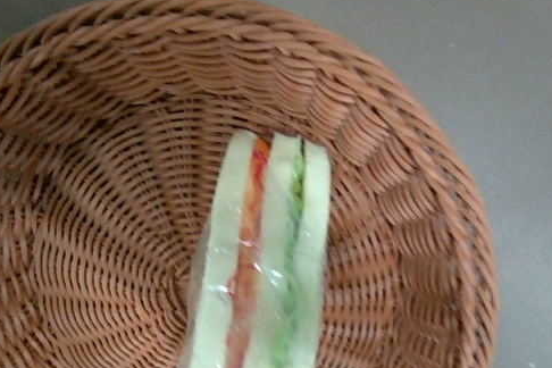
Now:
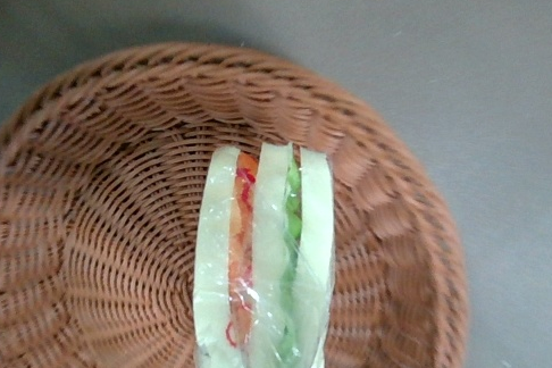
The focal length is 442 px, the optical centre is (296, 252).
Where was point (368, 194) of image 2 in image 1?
[380, 173]
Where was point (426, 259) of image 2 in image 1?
[449, 245]
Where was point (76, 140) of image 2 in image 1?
[43, 113]
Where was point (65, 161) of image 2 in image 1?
[31, 140]
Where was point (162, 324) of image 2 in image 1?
[147, 326]
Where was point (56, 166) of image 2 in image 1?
[20, 144]
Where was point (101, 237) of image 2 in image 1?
[76, 228]
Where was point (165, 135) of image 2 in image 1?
[147, 110]
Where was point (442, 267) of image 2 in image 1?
[469, 253]
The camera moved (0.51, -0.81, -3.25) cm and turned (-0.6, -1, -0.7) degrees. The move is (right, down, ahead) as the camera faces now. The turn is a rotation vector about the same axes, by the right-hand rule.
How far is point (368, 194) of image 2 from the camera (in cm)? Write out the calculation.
In image 1: (380, 173)
Lens distortion: small
Corrected for the turn = (380, 173) rotated by (0.6, 1, 0.7) degrees = (389, 169)
Parallax in y = 169 - 194 = -25 px
Pixels from centre = 169 - 252 = -83 px
Depth = (focal length * move down - pixels from centre * move ahead) / parallax = (442 * (-0.81) - (-83) * (-3.25)) / (-25) = (-358.02 - 269.75) / (-25) = -627.77 / (-25) = 25.1 cm
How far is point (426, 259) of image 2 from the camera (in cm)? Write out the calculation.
In image 1: (449, 245)
Lens distortion: small
Corrected for the turn = (449, 245) rotated by (0.6, 1, 0.7) degrees = (458, 242)
Parallax in x = 458 - 426 = 32 px
Pixels from centre = 458 - 296 = 162 px
Depth = (focal length * move right - pixels from centre * move ahead) / parallax = (442 * 0.51 - 162 * (-3.25)) / 32 = (225.42 - (-526.5)) / 32 = 751.92 / 32 = 23.5 cm
